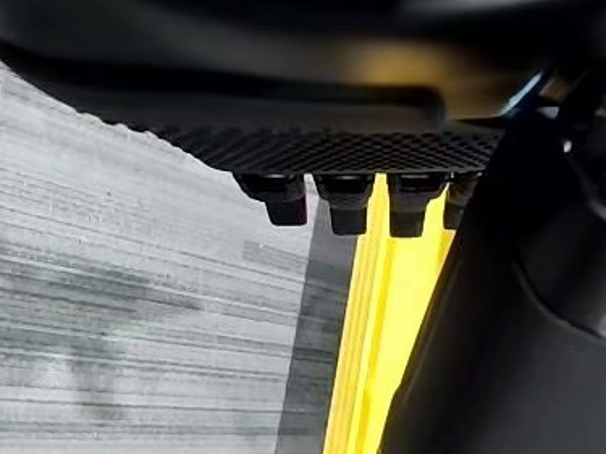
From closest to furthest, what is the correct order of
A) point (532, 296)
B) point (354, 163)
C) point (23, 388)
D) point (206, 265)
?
point (532, 296), point (354, 163), point (23, 388), point (206, 265)

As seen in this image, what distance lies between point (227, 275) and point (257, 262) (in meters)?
0.050

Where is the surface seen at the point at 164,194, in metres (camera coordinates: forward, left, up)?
(0.673, 0.172, 0.038)

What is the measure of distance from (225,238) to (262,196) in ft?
1.877

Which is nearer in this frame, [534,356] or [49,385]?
[534,356]

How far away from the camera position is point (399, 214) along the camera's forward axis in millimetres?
158

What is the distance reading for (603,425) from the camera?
0.182ft

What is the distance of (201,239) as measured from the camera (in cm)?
69.3

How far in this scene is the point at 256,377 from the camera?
72.4cm

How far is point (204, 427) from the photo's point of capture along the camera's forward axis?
0.681m

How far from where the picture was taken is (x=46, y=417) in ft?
1.945

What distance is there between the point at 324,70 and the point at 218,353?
26.75 inches

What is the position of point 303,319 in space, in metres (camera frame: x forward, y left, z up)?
(0.771, -0.002, -0.146)

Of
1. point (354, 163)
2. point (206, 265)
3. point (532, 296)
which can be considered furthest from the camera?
point (206, 265)

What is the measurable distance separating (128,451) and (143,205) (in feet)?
0.995

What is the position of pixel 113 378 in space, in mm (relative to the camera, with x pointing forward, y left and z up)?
(630, 224, -186)

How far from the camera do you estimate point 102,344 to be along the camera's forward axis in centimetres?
62.7

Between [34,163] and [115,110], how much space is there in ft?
1.964

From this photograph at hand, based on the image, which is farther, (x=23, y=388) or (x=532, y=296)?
(x=23, y=388)

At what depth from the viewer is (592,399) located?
0.178 feet

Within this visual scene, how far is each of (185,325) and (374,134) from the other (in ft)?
2.094

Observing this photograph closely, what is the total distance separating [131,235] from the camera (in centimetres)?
65.0

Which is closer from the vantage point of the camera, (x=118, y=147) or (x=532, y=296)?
(x=532, y=296)
